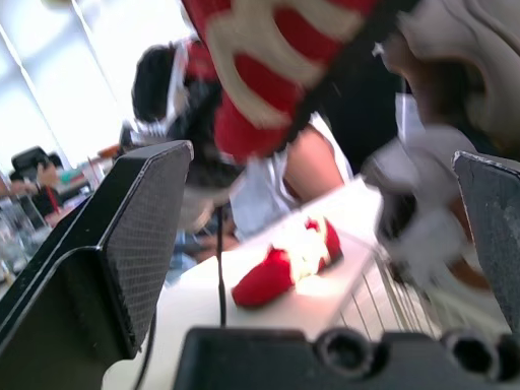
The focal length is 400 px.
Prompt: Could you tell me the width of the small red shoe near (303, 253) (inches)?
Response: approximately 2.3 inches

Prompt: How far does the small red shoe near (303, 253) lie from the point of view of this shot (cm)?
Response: approximately 51.1 centimetres

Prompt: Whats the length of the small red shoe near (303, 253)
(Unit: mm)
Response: approximately 157 millimetres

